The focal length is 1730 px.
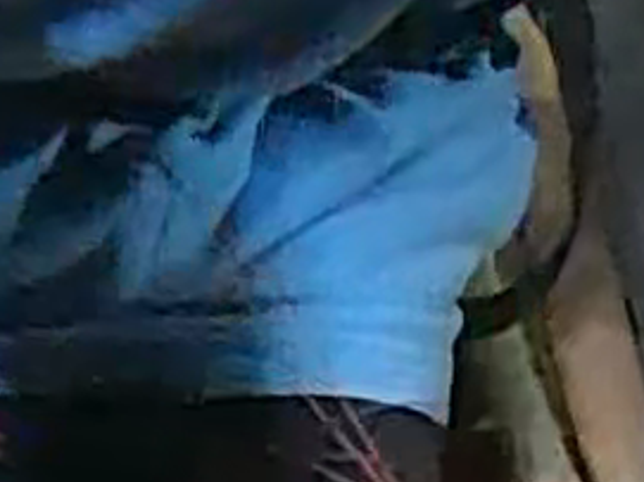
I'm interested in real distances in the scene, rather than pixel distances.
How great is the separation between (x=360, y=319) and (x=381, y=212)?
3.7 centimetres

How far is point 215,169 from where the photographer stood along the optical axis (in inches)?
21.14

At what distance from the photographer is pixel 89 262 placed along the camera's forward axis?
511 mm

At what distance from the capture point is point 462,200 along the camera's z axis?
0.580 metres

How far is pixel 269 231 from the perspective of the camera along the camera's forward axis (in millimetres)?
543

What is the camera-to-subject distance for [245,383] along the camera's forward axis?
1.730 feet

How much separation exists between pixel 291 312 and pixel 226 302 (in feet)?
0.069

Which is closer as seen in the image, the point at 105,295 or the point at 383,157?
the point at 105,295

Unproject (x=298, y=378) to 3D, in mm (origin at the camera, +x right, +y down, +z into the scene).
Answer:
(-7, 43, 535)

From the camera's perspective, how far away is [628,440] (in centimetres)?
77.2

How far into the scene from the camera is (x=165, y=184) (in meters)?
0.521

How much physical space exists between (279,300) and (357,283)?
0.028m

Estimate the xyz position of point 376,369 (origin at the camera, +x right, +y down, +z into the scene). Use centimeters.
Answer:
(1.7, 4.1, 54.7)

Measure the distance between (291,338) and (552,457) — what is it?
0.216 metres

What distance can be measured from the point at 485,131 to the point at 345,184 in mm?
60

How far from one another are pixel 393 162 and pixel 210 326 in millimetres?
88

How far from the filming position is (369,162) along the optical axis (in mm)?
563

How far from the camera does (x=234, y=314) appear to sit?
1.742 feet

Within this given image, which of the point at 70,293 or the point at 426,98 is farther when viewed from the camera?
the point at 426,98

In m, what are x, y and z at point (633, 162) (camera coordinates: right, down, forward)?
(0.152, -0.038, 0.840)
